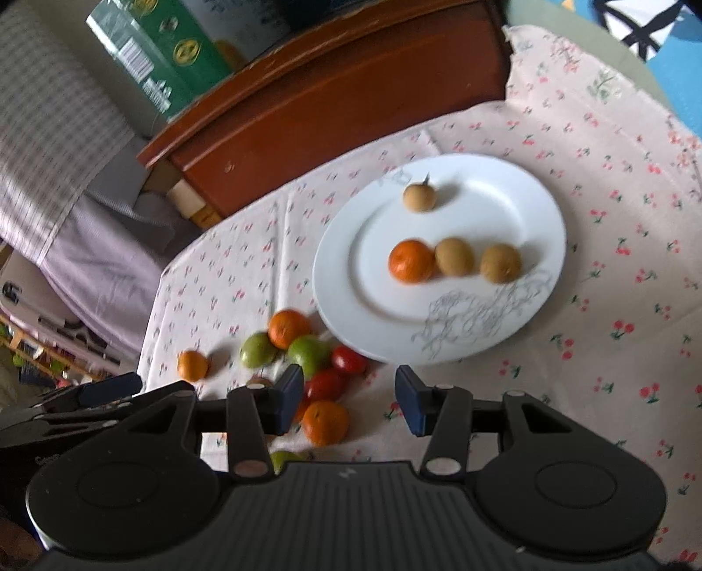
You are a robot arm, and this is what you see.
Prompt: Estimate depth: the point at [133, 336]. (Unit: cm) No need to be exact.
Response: It's 62cm away.

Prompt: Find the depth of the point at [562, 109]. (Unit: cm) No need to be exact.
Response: It's roughly 23cm from the lens.

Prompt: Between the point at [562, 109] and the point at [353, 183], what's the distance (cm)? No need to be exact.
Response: Somewhere around 24cm.

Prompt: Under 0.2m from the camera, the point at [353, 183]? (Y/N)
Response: N

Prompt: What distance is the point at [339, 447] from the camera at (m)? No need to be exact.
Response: The depth is 0.20m.

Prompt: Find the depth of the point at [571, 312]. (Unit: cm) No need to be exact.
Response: Somewhere near 17cm.

